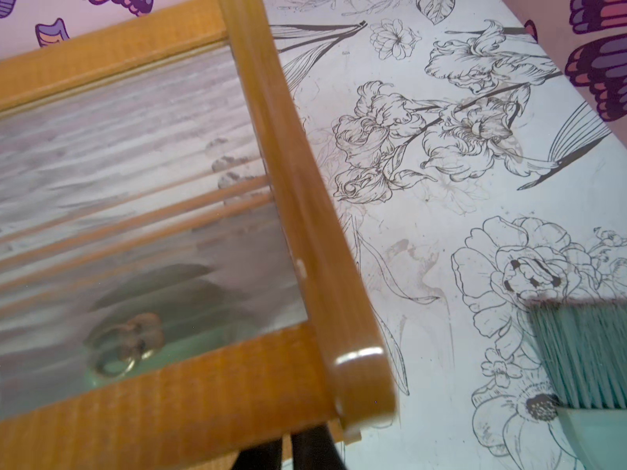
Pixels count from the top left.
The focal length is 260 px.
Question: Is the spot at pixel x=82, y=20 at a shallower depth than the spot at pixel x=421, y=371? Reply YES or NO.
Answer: NO

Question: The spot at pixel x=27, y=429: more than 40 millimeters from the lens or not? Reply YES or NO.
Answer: YES

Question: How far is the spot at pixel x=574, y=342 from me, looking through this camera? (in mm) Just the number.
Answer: 204

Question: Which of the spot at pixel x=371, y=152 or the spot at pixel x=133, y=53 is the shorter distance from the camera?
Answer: spot at pixel x=133, y=53

